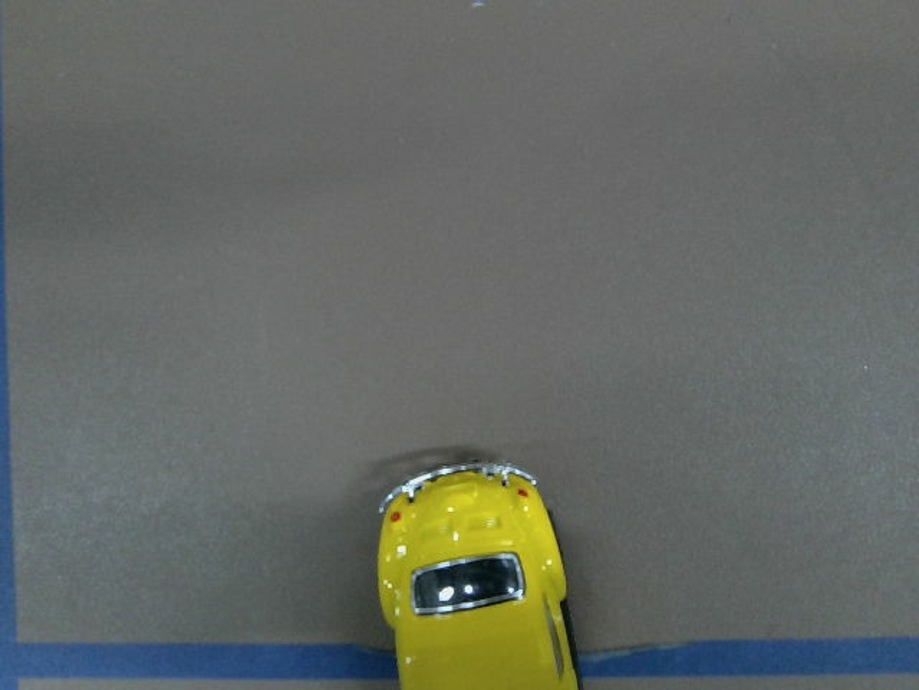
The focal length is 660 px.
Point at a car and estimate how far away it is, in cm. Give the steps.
Position in the image: (470, 568)
Opposite edges: (379, 595), (564, 569)
Apparent span = √((564 − 379)² + (595 − 569)²) = 187 px
True span ≈ 4.6 cm
Distance from the camera = focal length × true span / apparent span = 660 × 4.6 / 187 = 16.2 cm
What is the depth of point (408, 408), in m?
0.19
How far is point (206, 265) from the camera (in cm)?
18.9
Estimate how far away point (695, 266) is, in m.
0.18
